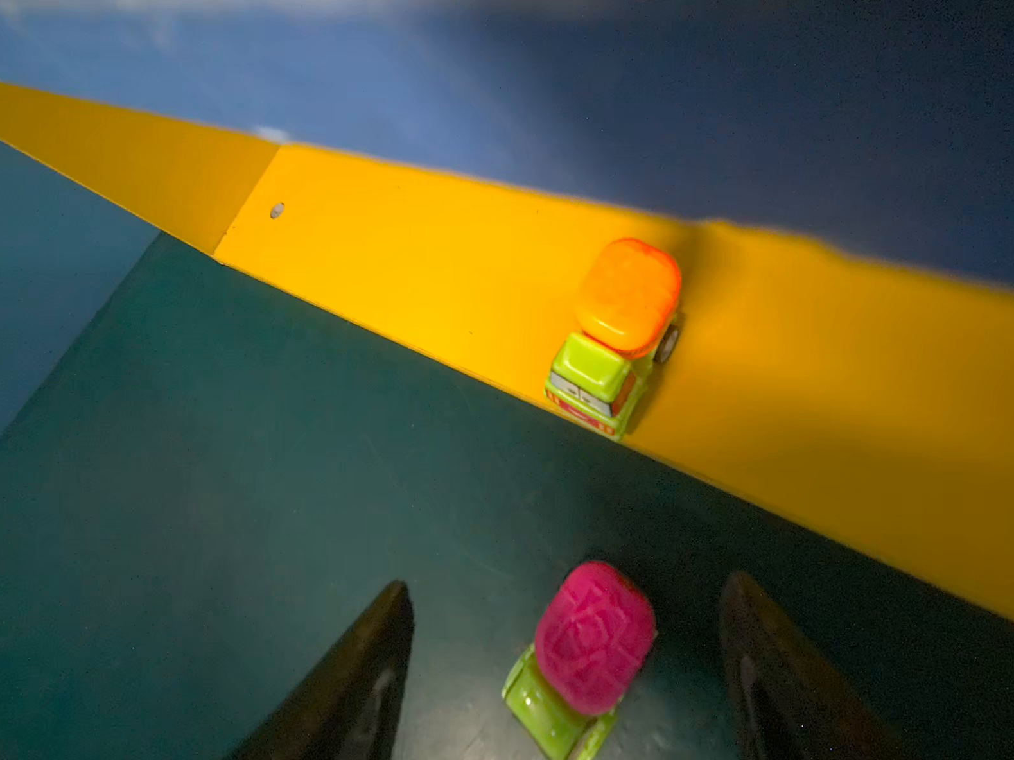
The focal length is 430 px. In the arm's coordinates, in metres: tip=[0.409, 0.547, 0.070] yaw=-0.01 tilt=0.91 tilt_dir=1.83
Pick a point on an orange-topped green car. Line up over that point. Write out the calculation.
Orange-topped green car: pixel (627, 300)
Where the gripper would land: (574, 602)
Error right in the picture ≈ 0.019 m
Error up in the picture ≈ 0.072 m
Picture right, in the arm's axes = (cos(yaw), sin(yaw)) = (cos(-0.01), sin(-0.01)) = (1.000, -0.010)
Picture up, in the arm's axes = (-sin(yaw), cos(yaw)) = (0.010, 1.000)
Move = error right × picture right + error up × picture up = 0.019 × (1.000, -0.010) + 0.072 × (0.010, 1.000) = (0.020, 0.072) m
Target = tip + move = (0.409, 0.547) + (0.020, 0.072) = (0.429, 0.619) m
Distance to move = √(0.020² + 0.072²) = 0.075 m
Lined up before moving (within 0.02 m)? 0.075 ≥ 0.02, so no
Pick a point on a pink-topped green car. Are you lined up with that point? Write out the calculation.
Pink-topped green car: pixel (592, 637)
Where the gripper would land: (574, 602)
Error right in the picture ≈ 0.005 m
Error up in the picture ≈ -0.007 m
Picture right, in the arm's axes = (cos(yaw), sin(yaw)) = (cos(-0.01), sin(-0.01)) = (1.000, -0.010)
Picture up, in the arm's axes = (-sin(yaw), cos(yaw)) = (0.010, 1.000)
Move = error right × picture right + error up × picture up = 0.005 × (1.000, -0.010) + (-0.007) × (0.010, 1.000) = (0.005, -0.007) m
Target = tip + move = (0.409, 0.547) + (0.005, -0.007) = (0.414, 0.540) m
Distance to move = √(0.005² + (-0.007)²) = 0.009 m
Lined up (within 0.02 m)? 0.009 < 0.02, so yes
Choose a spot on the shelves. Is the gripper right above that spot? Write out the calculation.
Shelves: pixel (402, 267)
Where the gripper would land: (574, 602)
Error right in the picture ≈ -0.086 m
Error up in the picture ≈ 0.124 m
Picture right, in the arm's axes = (cos(yaw), sin(yaw)) = (cos(-0.01), sin(-0.01)) = (1.000, -0.010)
Picture up, in the arm's axes = (-sin(yaw), cos(yaw)) = (0.010, 1.000)
Move = error right × picture right + error up × picture up = -0.086 × (1.000, -0.010) + 0.124 × (0.010, 1.000) = (-0.085, 0.125) m
Target = tip + move = (0.409, 0.547) + (-0.085, 0.125) = (0.324, 0.672) m
Distance to move = √((-0.085)² + 0.125²) = 0.151 m
Lined up (within 0.02 m)? 0.151 ≥ 0.02, so no
